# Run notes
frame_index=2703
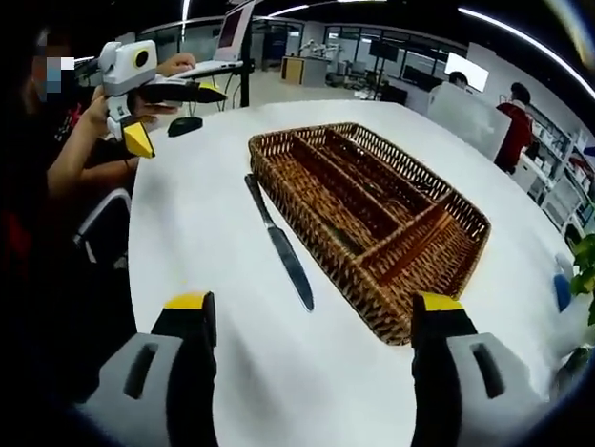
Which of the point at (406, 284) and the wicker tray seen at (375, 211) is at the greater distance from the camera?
the wicker tray seen at (375, 211)
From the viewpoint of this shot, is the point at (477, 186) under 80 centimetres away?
yes
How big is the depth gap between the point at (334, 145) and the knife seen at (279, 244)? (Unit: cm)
14.0 centimetres
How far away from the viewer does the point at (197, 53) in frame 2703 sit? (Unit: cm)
308.5 centimetres
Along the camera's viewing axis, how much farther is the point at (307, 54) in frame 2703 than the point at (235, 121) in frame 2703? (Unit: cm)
347.9 centimetres
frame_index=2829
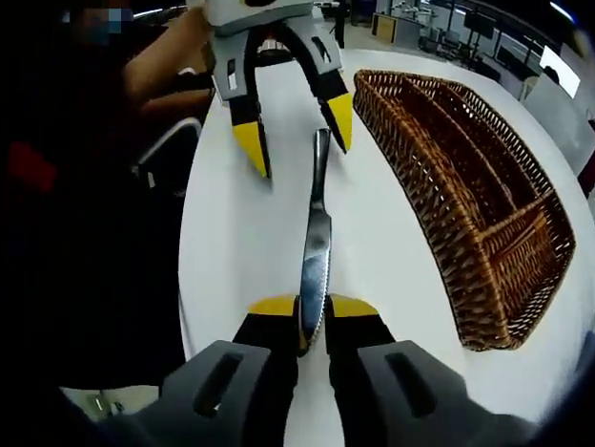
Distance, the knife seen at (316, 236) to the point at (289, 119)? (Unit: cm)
17.0 centimetres
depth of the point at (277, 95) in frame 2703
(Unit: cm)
307.8 centimetres
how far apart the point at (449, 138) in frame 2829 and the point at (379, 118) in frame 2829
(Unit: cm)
9.1 centimetres
